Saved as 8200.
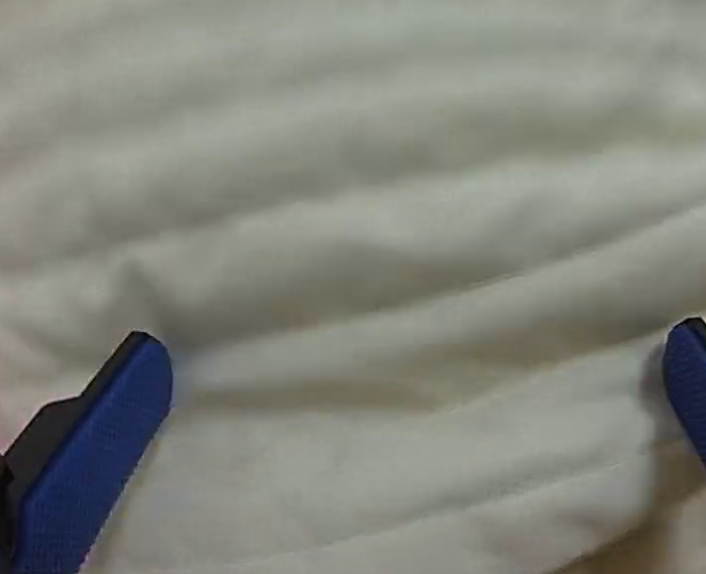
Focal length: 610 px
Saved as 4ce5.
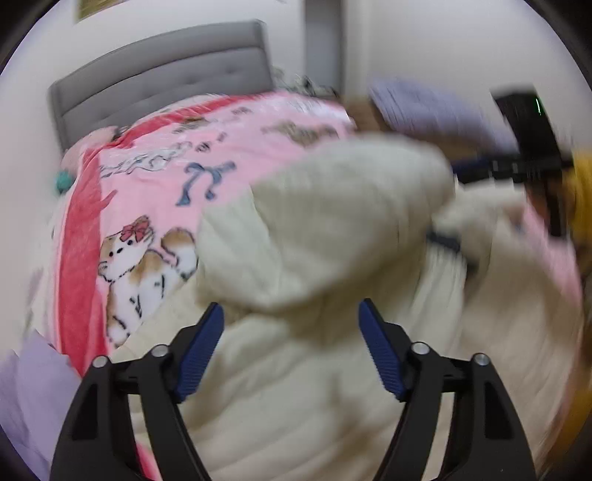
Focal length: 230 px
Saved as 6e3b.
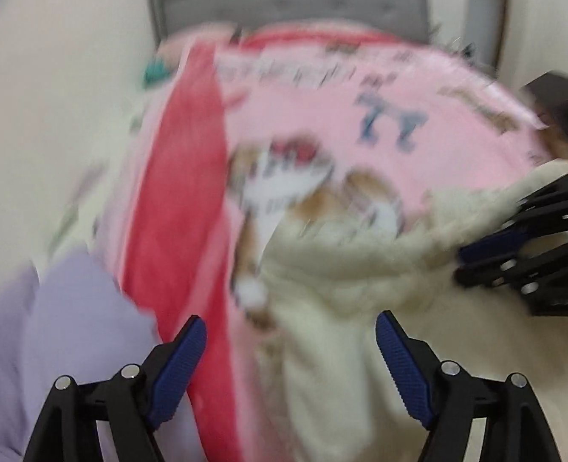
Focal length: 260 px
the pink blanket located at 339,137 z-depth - 33.2cm.
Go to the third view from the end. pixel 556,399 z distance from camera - 11.3cm.
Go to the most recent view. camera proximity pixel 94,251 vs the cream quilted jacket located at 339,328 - The cream quilted jacket located at 339,328.
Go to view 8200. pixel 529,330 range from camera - 11.6cm.
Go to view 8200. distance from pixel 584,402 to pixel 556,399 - 0.6cm.
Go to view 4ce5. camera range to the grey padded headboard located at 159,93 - 97.0cm.
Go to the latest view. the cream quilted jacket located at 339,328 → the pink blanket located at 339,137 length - 25.9cm.
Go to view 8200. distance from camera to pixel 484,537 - 10.2cm.
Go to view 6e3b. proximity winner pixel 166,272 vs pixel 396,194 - Pixel 166,272.
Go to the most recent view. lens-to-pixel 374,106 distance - 40.7cm.
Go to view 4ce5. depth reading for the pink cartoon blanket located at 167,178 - 47.2cm.
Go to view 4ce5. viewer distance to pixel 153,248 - 30.7cm.
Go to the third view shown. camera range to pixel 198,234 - 23.2cm.
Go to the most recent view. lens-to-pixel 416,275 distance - 17.1cm.
